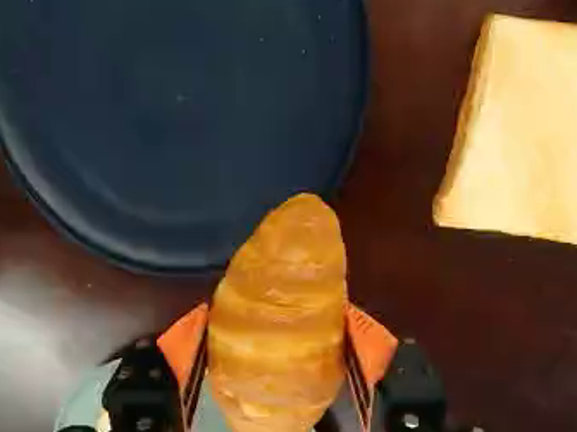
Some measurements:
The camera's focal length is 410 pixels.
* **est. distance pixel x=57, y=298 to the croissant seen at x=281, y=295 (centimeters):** 24.7
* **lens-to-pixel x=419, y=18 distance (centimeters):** 24.3
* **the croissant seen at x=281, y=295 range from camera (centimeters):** 16.1
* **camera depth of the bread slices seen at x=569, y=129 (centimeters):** 22.5
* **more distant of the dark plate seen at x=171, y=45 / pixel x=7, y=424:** pixel x=7, y=424
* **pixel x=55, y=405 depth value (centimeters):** 34.4
